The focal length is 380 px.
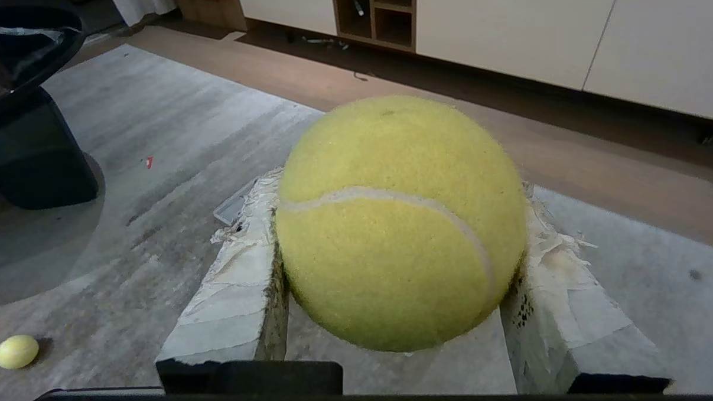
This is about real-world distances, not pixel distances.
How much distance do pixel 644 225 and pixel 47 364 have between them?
1.394m

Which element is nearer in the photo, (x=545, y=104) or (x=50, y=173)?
(x=50, y=173)

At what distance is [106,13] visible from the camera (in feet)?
7.136

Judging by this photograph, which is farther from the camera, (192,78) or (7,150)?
(192,78)

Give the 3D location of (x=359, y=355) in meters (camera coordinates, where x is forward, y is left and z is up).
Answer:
(0.752, -0.006, -0.308)

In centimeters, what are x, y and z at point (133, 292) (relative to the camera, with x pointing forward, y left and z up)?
(90.2, 53.3, -21.9)

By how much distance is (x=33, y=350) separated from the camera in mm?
784

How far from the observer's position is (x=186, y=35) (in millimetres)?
2039

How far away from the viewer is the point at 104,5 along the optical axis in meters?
2.223

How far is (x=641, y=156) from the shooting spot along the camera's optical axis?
110.3cm

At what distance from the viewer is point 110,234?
1041 millimetres

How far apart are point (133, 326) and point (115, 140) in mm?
826

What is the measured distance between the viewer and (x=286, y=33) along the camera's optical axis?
1879 millimetres

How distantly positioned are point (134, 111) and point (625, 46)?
169.8cm

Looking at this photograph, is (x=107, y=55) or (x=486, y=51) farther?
(x=107, y=55)

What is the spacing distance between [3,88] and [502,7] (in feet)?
4.192

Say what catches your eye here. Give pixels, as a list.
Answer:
- tennis ball (400,222)

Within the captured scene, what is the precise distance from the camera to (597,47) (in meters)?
1.084
